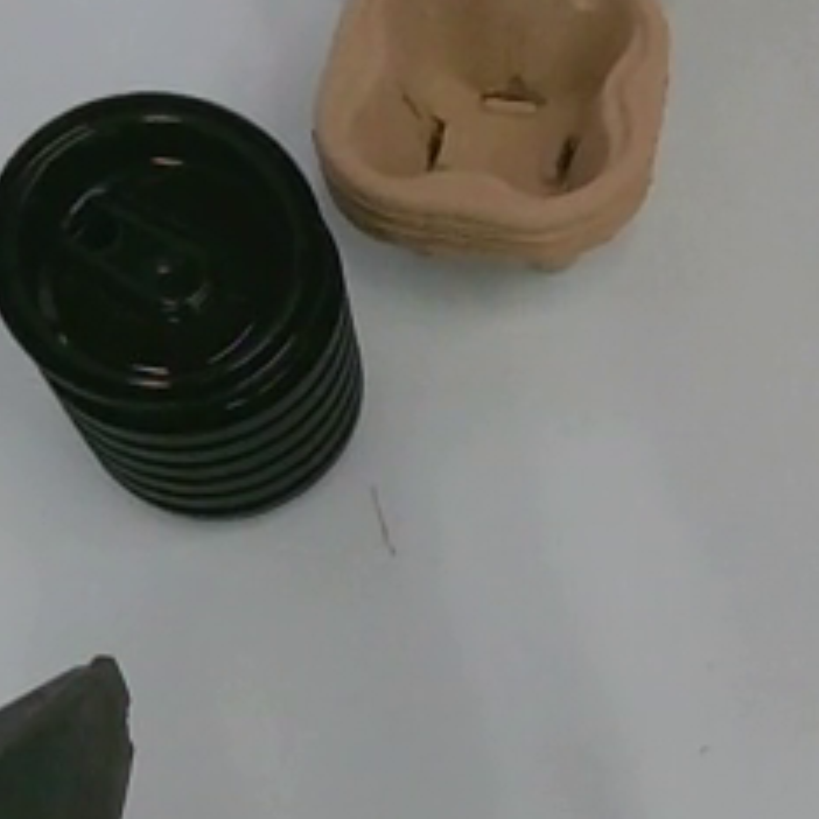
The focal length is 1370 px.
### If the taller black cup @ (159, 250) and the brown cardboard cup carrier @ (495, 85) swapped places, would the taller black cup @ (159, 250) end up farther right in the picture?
Yes

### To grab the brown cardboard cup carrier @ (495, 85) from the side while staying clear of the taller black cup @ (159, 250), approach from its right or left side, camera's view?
Right

